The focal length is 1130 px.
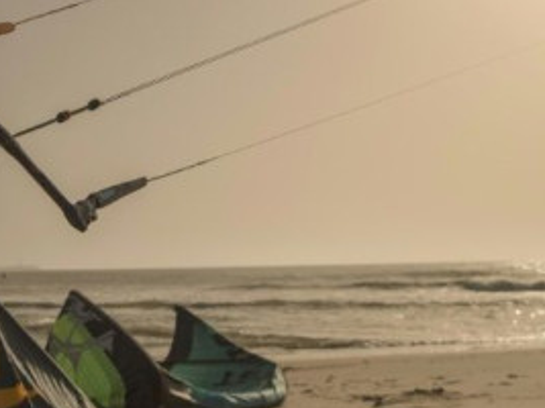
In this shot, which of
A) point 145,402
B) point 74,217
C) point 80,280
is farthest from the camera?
point 80,280

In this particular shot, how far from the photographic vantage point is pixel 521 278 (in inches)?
1944

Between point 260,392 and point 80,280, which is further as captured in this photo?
point 80,280

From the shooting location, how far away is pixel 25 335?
7.11 meters

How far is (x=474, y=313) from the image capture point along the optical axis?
29739mm

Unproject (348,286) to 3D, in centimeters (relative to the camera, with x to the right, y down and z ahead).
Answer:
(277, 310, 4422)

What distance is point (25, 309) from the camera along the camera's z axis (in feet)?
110

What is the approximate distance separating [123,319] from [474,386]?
17.8 metres

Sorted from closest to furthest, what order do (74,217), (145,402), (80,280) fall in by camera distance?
(74,217), (145,402), (80,280)

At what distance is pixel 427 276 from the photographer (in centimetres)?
5477

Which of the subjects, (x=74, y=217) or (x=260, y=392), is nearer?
(x=74, y=217)

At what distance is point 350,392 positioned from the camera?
455 inches

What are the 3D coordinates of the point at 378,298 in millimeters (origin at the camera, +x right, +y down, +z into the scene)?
(3205, 2913, 36384)

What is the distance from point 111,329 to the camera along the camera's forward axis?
9581 mm

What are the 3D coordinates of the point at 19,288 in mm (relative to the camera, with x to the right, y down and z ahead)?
(-11118, 3771, 49226)

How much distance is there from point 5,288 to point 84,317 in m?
41.4

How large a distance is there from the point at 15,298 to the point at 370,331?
1920 centimetres

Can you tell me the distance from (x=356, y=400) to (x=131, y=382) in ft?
8.11

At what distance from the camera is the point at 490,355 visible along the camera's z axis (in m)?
15.3

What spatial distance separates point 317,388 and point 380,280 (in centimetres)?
3857

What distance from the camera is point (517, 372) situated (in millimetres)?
12494

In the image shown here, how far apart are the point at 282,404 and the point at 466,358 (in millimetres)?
5410
